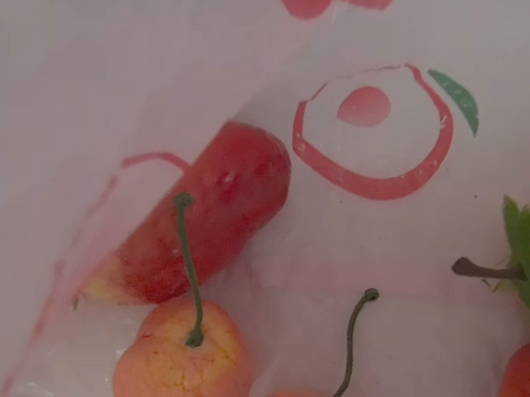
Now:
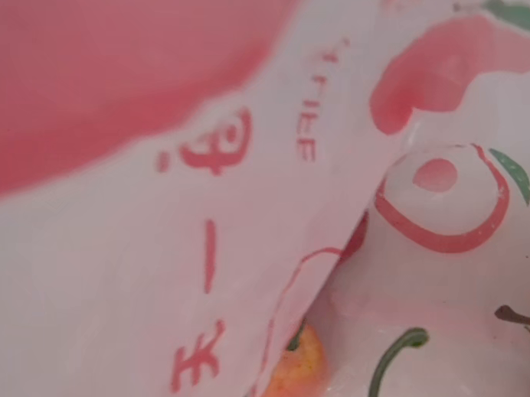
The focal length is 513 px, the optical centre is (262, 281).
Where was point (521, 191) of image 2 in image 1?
[467, 120]
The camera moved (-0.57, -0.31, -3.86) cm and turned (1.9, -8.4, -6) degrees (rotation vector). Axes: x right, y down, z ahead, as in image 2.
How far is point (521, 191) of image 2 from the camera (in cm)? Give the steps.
In image 1: (467, 120)
Lens distortion: small, but non-square pixels can throw off triangulation
Depth by eye ≈ 20.1 cm
